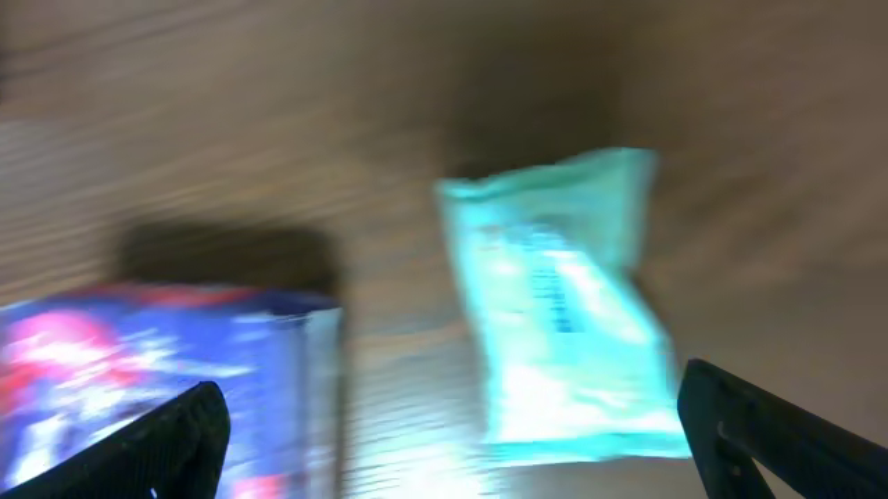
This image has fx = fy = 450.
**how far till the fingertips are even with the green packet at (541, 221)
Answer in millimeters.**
106 millimetres

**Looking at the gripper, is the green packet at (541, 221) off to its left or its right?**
right

